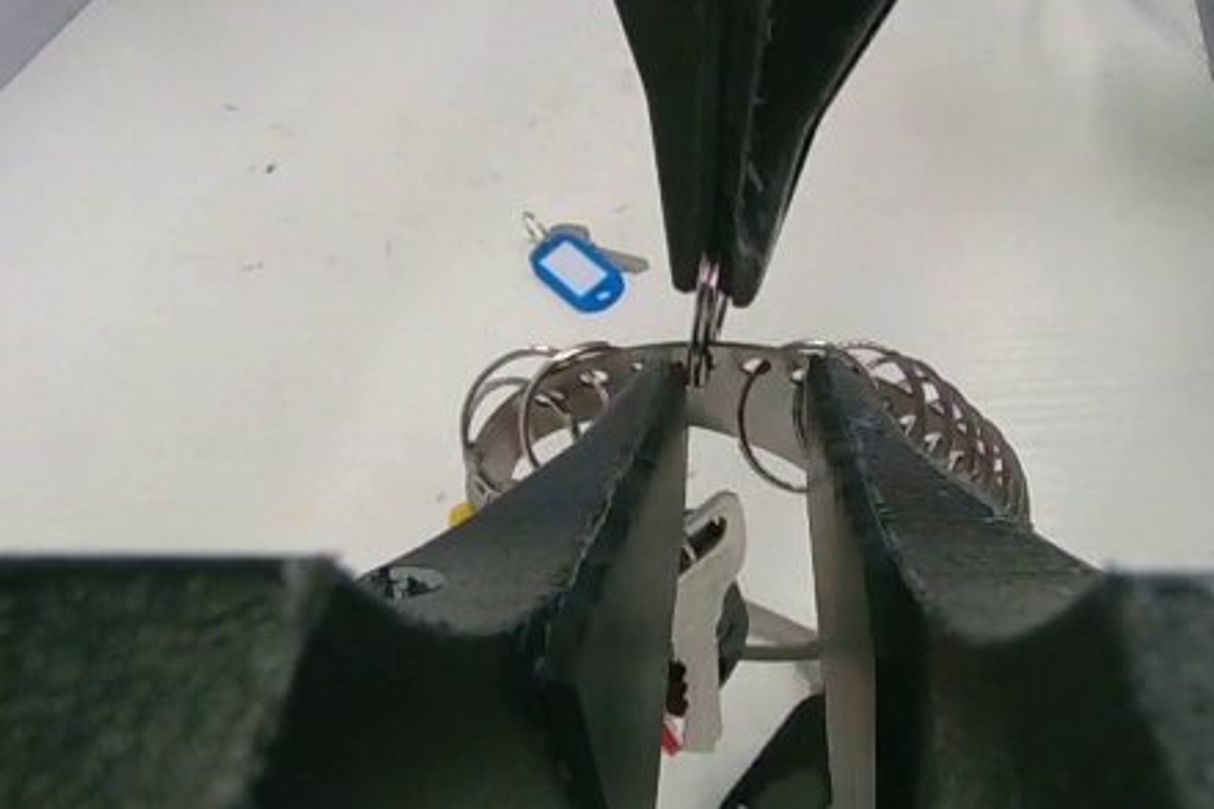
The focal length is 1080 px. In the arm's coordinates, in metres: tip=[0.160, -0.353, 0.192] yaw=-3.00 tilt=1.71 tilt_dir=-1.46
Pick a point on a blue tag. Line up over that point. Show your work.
Blue tag: at (568, 265)
Spot straight below the gripper: (750, 380)
Offset right in the image ~ -0.117 m
Offset up in the image ~ 0.219 m
Image right, in the arm's axes = (cos(yaw), sin(yaw)) = (cos(-3.00), sin(-3.00)) = (-0.990, -0.141)
Image up, in the arm's axes = (-sin(yaw), cos(yaw)) = (0.141, -0.990)
Move = offset right * image right + offset up * image up = -0.117 * (-0.990, -0.141) + 0.219 * (0.141, -0.990) = (0.147, -0.200) m
New position = tip + move = (0.160, -0.353) + (0.147, -0.200) = (0.307, -0.553) m
Length of the move = sqrt(0.147**2 + (-0.200)**2) = 0.248 m
Lined up to begin with (within 0.02 m)? 0.248 >= 0.02, so no
